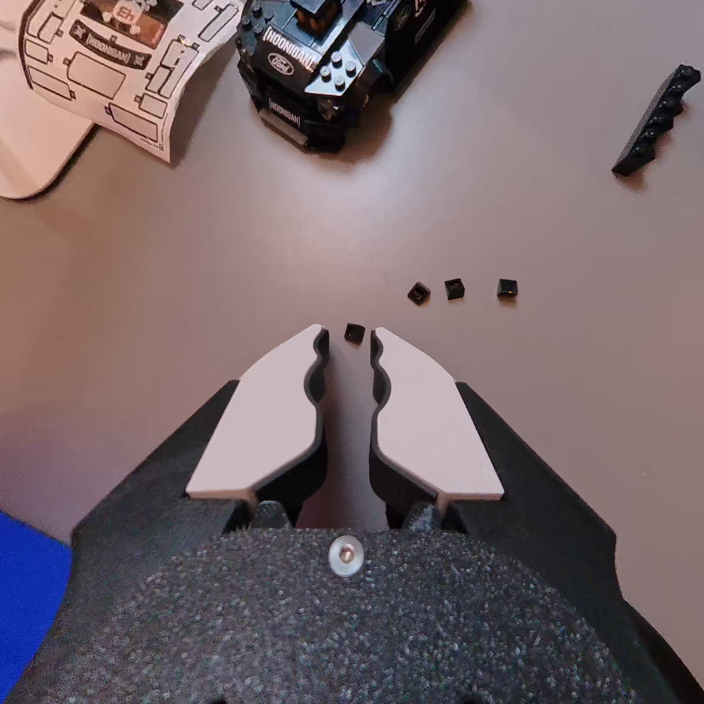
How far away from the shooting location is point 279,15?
134mm

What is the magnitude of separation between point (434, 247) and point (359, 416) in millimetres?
94

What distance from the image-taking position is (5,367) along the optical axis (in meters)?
0.171

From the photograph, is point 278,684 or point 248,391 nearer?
point 278,684

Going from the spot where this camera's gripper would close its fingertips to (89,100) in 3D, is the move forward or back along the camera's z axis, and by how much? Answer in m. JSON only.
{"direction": "forward", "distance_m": 0.021}

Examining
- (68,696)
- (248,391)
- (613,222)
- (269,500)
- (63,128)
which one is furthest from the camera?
(63,128)

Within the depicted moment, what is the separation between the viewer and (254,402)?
0.278 feet

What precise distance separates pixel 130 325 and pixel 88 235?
6.0 cm

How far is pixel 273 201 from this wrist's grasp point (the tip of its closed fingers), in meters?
0.086

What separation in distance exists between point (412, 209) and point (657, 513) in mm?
182

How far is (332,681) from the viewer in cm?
3.7

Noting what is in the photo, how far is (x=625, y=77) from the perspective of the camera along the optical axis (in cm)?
14.6

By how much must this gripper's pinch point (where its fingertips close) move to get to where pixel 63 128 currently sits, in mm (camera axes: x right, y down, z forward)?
(-168, -122, 30)

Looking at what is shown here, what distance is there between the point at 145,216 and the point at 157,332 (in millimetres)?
68

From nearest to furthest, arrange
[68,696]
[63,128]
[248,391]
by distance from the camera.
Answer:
[68,696]
[248,391]
[63,128]

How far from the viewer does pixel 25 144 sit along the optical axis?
175mm

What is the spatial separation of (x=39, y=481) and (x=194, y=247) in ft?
0.512

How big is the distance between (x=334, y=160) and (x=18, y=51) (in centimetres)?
19.1

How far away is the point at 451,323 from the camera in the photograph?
148mm

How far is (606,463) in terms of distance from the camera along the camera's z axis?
0.446ft

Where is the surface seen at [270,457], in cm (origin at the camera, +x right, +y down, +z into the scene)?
(-1.9, 2.5, 6.9)

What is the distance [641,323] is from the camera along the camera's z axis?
138 millimetres

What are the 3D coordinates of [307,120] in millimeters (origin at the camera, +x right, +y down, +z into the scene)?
(-22, -116, 148)

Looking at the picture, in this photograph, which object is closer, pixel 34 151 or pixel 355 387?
pixel 355 387

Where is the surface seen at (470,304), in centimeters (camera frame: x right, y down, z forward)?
(5.9, -2.4, 14.7)

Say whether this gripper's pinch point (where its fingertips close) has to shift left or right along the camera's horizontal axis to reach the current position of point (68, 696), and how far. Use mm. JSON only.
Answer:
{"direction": "left", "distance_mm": 33}

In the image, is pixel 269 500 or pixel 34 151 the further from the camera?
pixel 34 151
